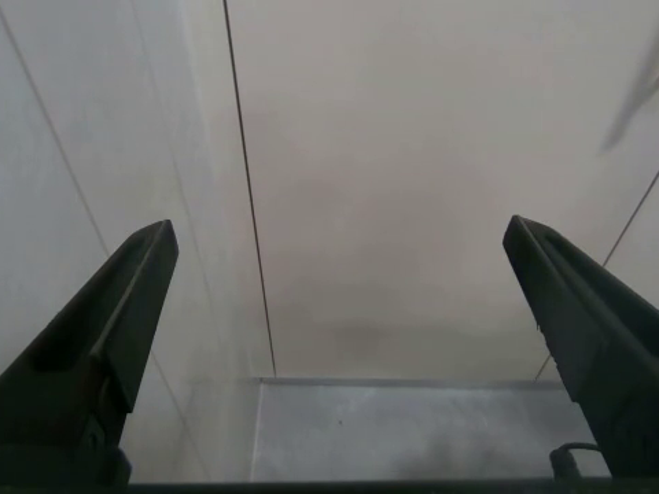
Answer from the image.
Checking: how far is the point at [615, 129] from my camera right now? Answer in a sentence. That's 429 mm.
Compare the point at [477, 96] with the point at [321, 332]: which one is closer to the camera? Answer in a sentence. The point at [477, 96] is closest.
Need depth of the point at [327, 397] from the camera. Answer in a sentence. It's roughly 749 mm from the lens.
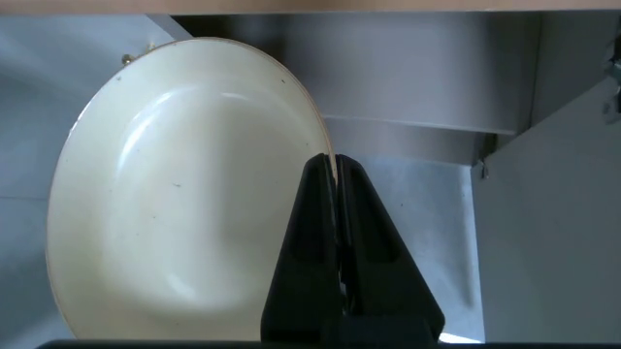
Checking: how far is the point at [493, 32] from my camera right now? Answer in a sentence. That's 477 mm.
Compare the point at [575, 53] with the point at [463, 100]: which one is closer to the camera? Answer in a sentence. The point at [575, 53] is closest.
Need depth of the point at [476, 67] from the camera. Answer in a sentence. It's roughly 482 mm from the lens.
